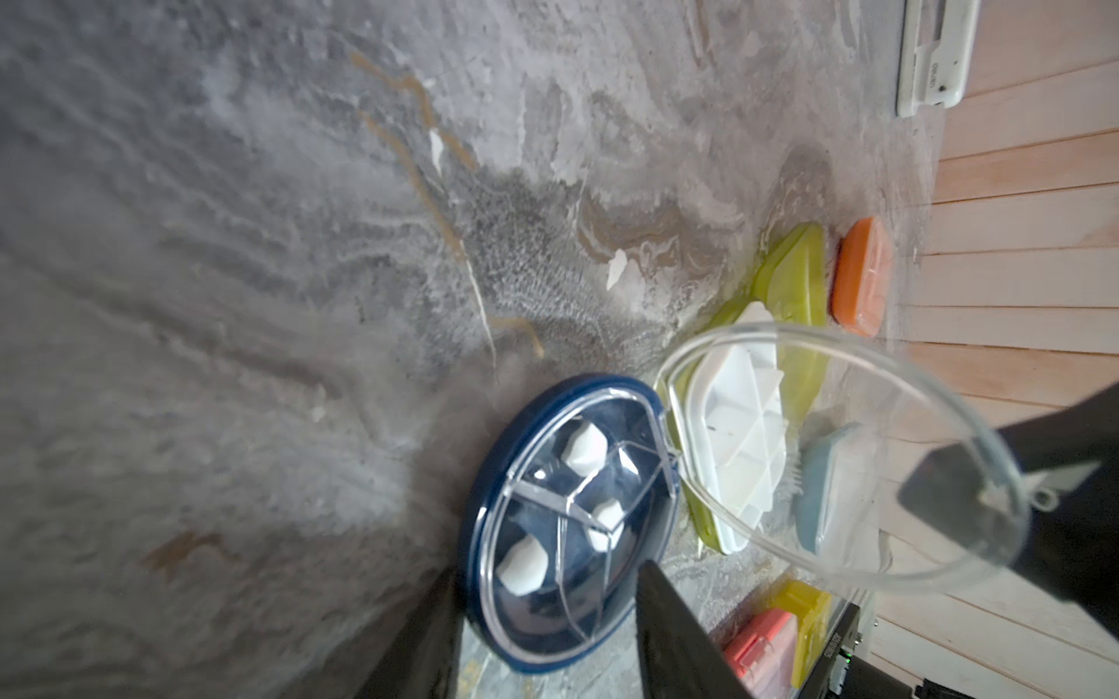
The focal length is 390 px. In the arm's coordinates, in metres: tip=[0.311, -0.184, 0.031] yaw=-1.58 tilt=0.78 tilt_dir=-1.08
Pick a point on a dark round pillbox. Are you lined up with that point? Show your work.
Dark round pillbox: pixel (563, 532)
Where the gripper would land, going straight down: (536, 568)
Offset right in the image ≈ 0.010 m
Offset up in the image ≈ 0.005 m
Image right, in the arm's axes = (cos(yaw), sin(yaw)) = (cos(-1.58), sin(-1.58)) = (-0.009, -1.000)
Image up, in the arm's axes = (-sin(yaw), cos(yaw)) = (1.000, -0.009)
Move = offset right · image right + offset up · image up = 0.010 · (-0.009, -1.000) + 0.005 · (1.000, -0.009) = (0.005, -0.010) m
Goal = tip + move = (0.311, -0.184) + (0.005, -0.010) = (0.316, -0.194) m
Distance to move = √(0.005² + (-0.010)²) = 0.011 m
Lined up (within 0.02 m)? 0.011 < 0.02, so yes
